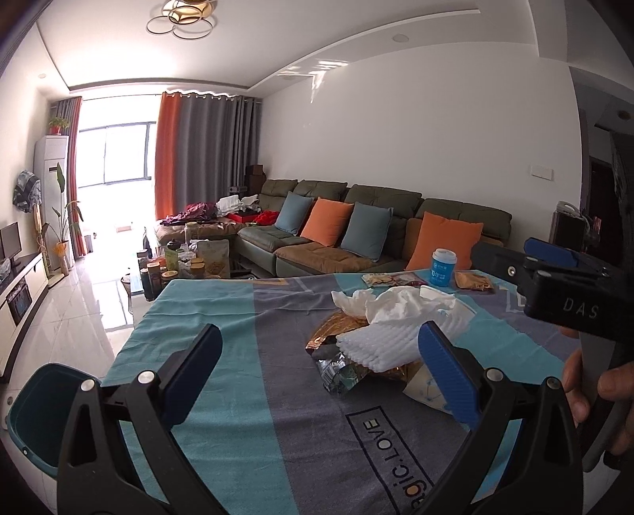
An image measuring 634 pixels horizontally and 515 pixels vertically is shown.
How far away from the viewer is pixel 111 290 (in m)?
1.68

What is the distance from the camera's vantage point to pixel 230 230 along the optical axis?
242.4 centimetres

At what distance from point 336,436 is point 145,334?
29.4cm

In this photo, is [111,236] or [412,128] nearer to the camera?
[412,128]

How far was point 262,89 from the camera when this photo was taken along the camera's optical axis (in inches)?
121.75

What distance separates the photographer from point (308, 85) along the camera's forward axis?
2694mm

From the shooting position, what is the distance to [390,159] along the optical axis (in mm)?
2036

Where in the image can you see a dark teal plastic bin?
(33, 411)

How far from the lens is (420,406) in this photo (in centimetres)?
21.7

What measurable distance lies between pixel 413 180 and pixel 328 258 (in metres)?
1.01

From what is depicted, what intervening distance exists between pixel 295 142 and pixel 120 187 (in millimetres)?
3092

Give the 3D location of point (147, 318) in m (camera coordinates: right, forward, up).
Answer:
(-0.281, 0.316, -0.103)

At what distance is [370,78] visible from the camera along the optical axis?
2.01 meters

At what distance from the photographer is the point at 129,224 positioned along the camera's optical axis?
129.52 inches

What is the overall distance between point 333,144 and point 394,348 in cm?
270.2

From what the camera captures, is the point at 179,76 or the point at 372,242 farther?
the point at 179,76

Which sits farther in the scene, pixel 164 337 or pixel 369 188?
pixel 369 188

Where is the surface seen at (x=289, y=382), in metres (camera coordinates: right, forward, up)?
(-0.034, 0.252, -0.145)
